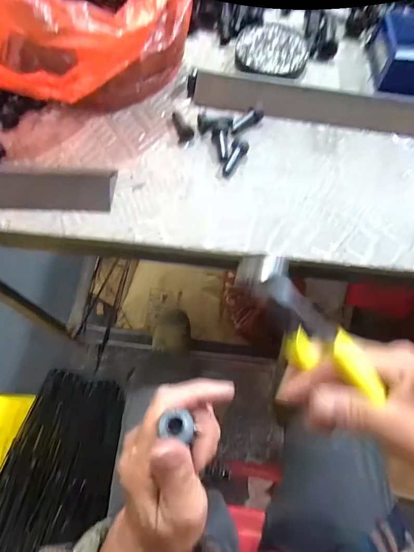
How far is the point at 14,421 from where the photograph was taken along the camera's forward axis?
38.96 inches

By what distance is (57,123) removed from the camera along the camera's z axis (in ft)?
1.293

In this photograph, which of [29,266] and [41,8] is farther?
[29,266]

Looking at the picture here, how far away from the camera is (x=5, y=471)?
959 mm

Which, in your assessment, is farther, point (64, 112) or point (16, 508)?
point (16, 508)

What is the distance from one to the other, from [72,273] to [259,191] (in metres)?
0.851

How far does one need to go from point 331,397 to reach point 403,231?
214 millimetres

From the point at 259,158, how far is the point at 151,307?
708mm

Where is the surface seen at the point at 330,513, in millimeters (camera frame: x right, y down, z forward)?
(156, 300, 459)

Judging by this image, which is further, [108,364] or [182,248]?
[108,364]

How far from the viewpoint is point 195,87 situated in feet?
1.318

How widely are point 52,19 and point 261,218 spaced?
0.779 ft

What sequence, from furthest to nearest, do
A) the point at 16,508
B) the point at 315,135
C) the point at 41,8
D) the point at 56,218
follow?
the point at 16,508
the point at 315,135
the point at 56,218
the point at 41,8

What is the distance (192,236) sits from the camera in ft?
1.121

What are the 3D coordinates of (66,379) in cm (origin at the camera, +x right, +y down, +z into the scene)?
(-40.3, 29.7, 104.6)

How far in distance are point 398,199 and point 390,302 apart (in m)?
0.803

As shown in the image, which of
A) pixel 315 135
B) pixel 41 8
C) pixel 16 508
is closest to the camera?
pixel 41 8

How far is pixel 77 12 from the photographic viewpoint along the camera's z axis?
11.58 inches

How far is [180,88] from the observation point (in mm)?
419

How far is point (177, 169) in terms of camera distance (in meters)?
0.373

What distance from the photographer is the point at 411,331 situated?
104.6 cm

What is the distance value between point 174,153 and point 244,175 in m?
0.077

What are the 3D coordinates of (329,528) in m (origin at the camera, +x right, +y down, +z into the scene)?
(0.152, 0.314, 0.451)
